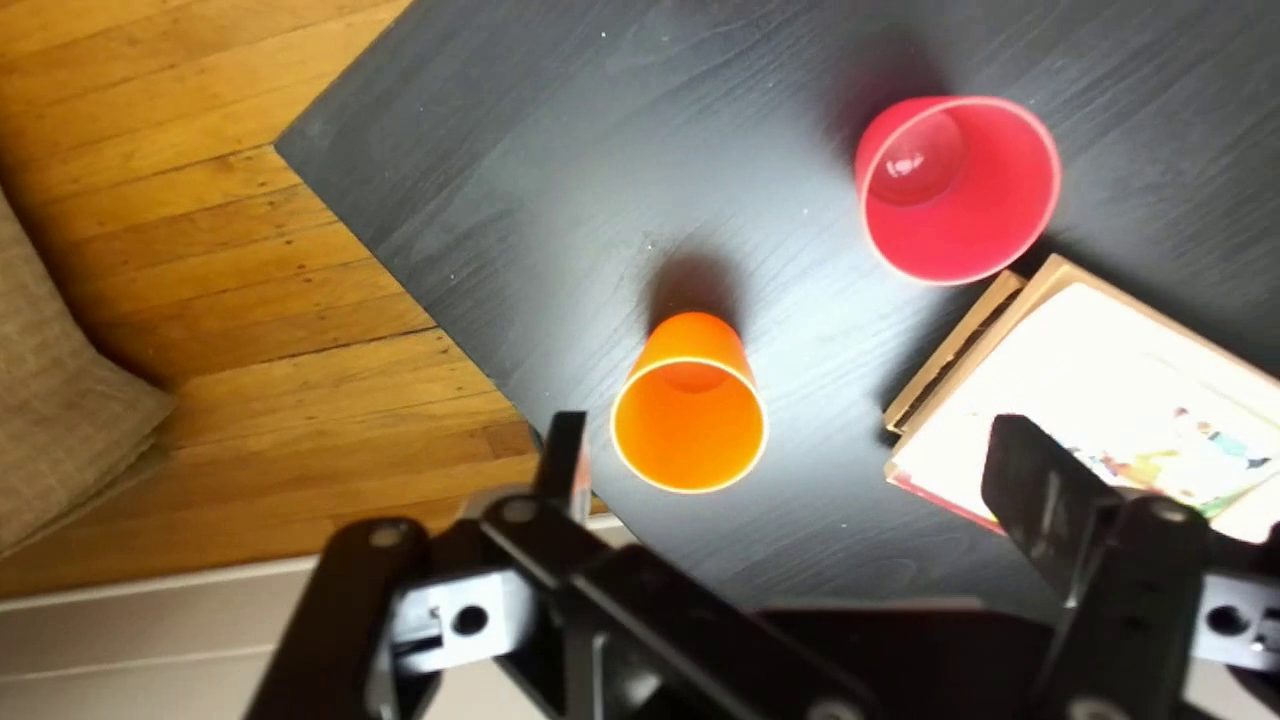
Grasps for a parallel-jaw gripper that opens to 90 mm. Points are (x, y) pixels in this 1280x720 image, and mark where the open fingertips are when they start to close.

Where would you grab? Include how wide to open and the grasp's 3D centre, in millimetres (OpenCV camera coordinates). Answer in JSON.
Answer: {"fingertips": [[691, 291], [699, 383]], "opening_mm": 52, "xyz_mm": [26, -12, 378]}

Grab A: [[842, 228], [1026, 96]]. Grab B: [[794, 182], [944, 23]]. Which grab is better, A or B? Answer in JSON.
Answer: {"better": "A", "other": "slips"}

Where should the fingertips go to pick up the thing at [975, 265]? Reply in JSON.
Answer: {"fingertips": [[868, 258], [1024, 96]]}

